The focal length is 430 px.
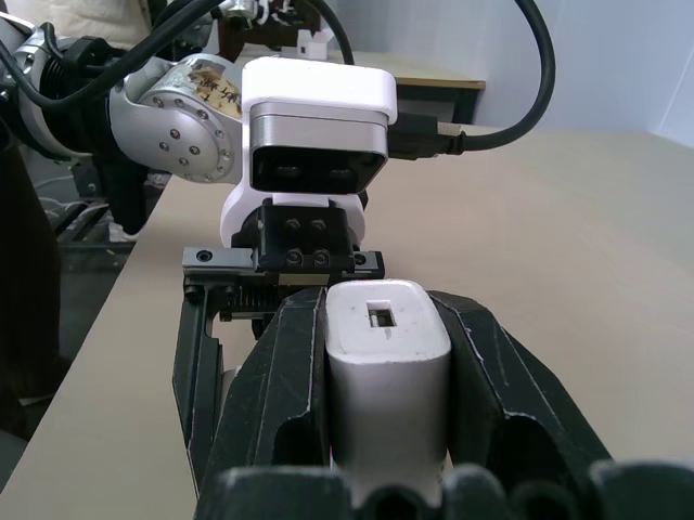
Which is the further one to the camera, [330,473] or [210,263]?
[210,263]

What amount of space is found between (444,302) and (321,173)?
0.257ft

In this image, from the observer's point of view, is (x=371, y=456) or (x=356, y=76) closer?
(x=371, y=456)

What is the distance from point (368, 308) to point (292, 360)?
2.2 cm

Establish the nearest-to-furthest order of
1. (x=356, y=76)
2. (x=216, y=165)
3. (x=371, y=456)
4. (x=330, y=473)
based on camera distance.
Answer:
(x=330, y=473) < (x=371, y=456) < (x=356, y=76) < (x=216, y=165)

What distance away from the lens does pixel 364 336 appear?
74mm

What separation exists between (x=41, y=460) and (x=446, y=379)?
0.162 m

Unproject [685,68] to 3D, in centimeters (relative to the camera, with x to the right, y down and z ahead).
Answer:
(55.9, -30.9, 68.6)

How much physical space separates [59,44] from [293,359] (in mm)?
246

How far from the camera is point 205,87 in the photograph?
219 millimetres

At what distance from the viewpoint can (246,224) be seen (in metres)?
0.182

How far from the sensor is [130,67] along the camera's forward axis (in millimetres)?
181

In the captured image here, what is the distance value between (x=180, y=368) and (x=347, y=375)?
0.078 metres

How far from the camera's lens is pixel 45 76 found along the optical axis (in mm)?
223

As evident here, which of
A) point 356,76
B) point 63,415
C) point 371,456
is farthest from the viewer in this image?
point 63,415

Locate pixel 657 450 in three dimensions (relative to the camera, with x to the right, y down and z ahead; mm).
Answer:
(134, 81, 179)

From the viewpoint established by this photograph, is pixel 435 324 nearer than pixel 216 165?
Yes

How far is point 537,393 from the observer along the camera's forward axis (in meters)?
0.061

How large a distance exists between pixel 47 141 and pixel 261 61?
18.0 centimetres

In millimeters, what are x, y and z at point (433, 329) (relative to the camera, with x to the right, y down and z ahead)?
(16, 12, 75)

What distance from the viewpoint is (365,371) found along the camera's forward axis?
0.225 feet

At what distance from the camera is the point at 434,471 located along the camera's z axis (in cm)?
7.6

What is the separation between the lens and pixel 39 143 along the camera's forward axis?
236 mm
